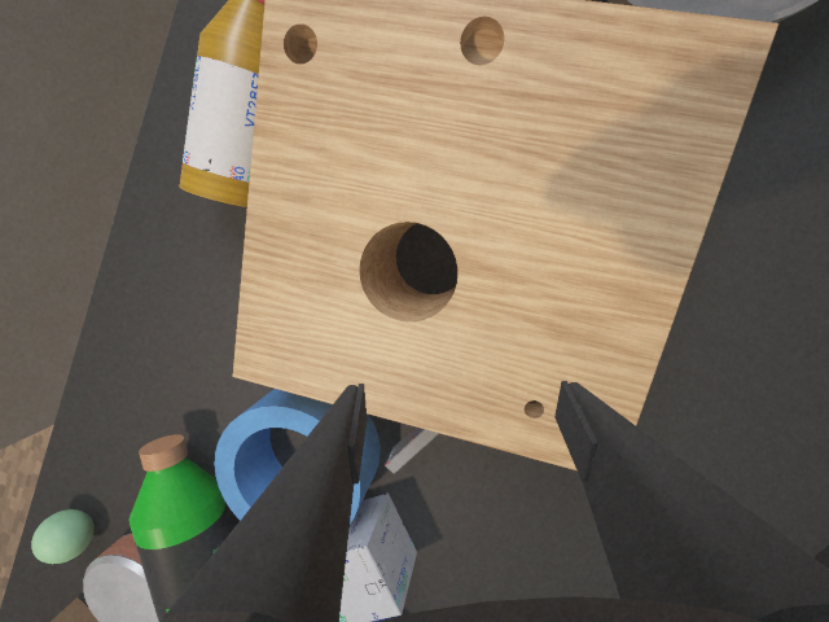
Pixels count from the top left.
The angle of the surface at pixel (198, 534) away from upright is 30°.
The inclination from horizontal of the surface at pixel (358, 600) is 0°.
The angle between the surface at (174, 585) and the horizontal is 18°.
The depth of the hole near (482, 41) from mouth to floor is 0.5 inches.
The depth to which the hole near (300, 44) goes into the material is 0.6 inches.
